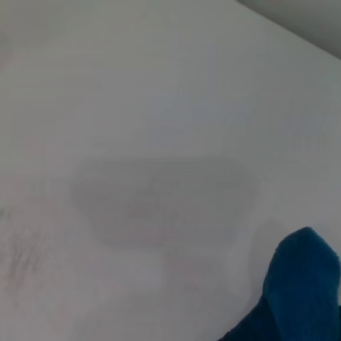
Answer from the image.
Judging from the image, how far is the pale table near (143,107) from the point at (307,33), in centimeters?
19.1
What's the depth of the point at (67,44) in this frame, in centimeters?
36.4
How far apart are the point at (296,72) and the point at (77,300) in real space, point to point, in centimeters?
25.4
What's nearer the camera in this picture, the pale table near (143,107) or the point at (77,300)?
point at (77,300)
Give the depth of the point at (296,72) relative to the camera. [centimeters]
36.6
